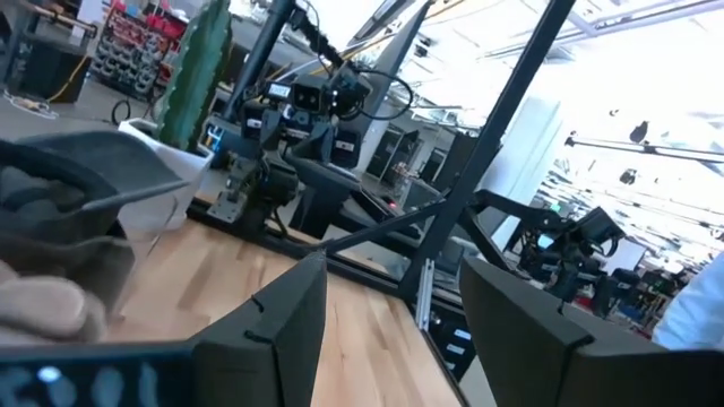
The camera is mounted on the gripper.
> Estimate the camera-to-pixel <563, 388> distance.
6.2 centimetres or so.
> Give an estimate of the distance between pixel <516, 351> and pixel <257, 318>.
Close to 5.3 centimetres.
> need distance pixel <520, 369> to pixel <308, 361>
Just about 4.5 centimetres.
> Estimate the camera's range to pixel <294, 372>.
The camera is 7.2 centimetres from pixel <294, 372>.
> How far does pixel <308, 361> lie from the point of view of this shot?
It's about 8.2 centimetres away.
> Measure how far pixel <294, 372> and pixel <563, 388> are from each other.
The distance is about 4.9 centimetres.
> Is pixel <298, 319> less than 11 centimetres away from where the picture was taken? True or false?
True.
